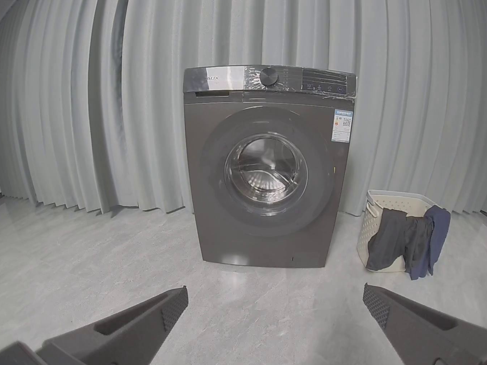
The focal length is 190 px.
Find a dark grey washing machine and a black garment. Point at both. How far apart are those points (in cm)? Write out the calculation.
Dark grey washing machine: pixel (264, 165), depth: about 65.8 cm
Black garment: pixel (399, 239), depth: about 67.5 cm
Difference across the image: about 62.1 cm
Depth difference = 67.5 - 65.8 = 1.7 cm
Total distance = sqrt(difference across the image^2 + depth difference^2) = sqrt(62.1^2 + 1.7^2) = 62.1 cm
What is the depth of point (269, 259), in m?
0.826
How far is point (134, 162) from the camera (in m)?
1.121
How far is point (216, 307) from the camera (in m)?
0.646
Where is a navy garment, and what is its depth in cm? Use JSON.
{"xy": [433, 237], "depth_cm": 66.1}
